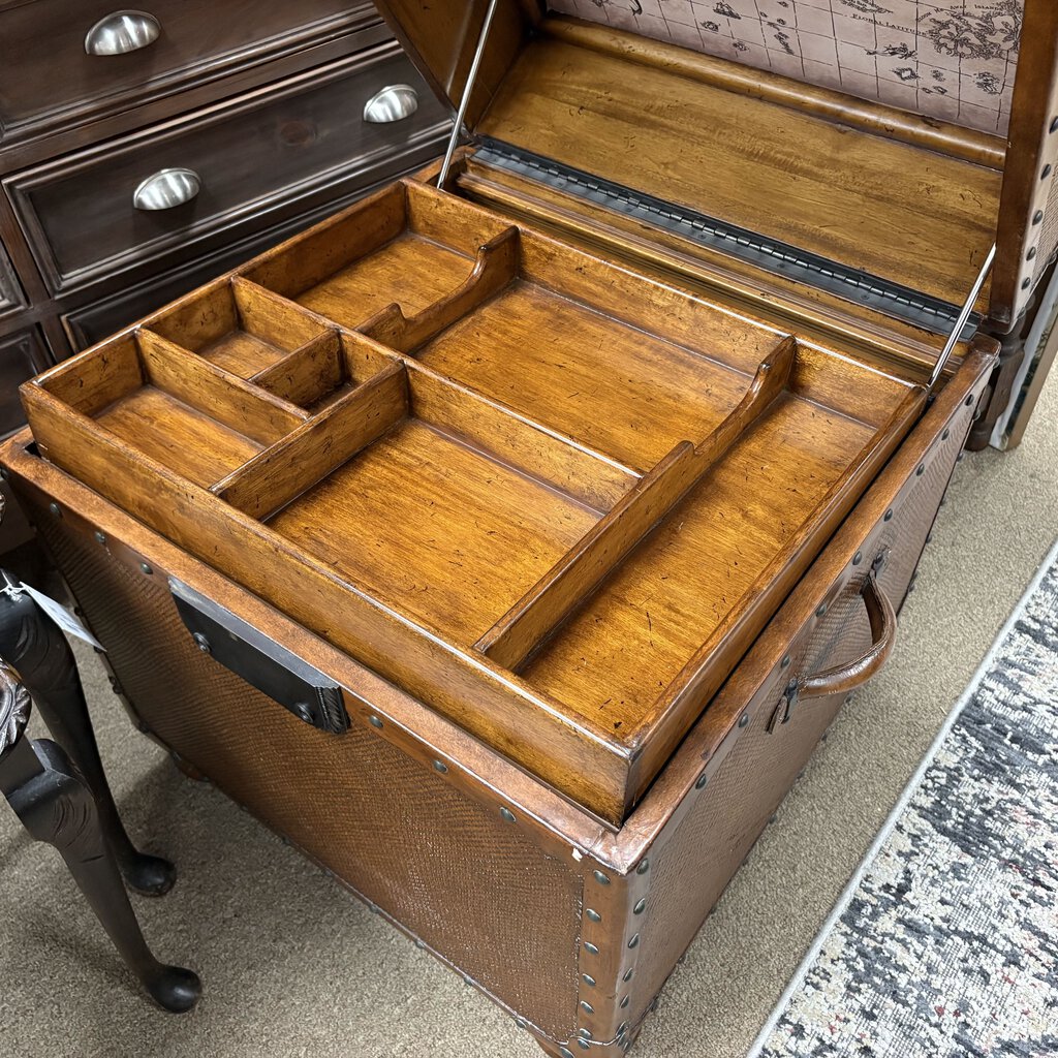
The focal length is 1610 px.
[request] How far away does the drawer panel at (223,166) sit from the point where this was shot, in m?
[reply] 1.89 metres
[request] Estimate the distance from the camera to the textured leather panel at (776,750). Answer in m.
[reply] 1.59 metres
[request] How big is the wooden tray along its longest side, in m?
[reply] 0.74 metres
